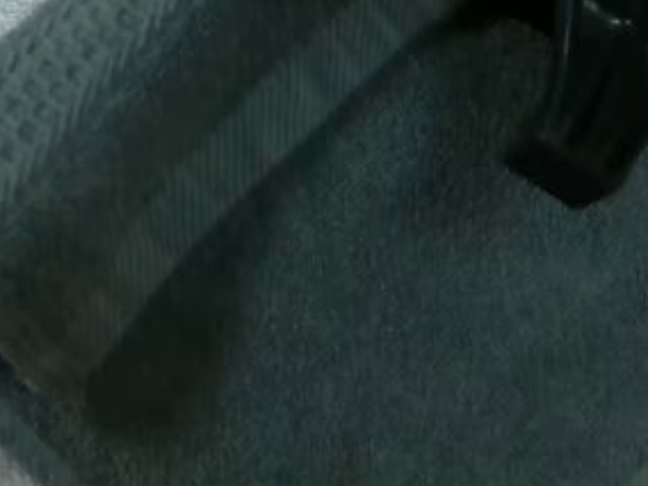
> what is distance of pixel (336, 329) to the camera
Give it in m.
Approximately 0.345 m.
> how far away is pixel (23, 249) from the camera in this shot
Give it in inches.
The depth is 12.8 in.
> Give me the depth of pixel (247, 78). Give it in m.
The camera is 0.348 m from pixel (247, 78).
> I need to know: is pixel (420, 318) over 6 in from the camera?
Yes.
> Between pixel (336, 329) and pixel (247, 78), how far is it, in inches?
2.5 in or so.
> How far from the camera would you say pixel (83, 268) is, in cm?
I'd estimate 33.5 cm.
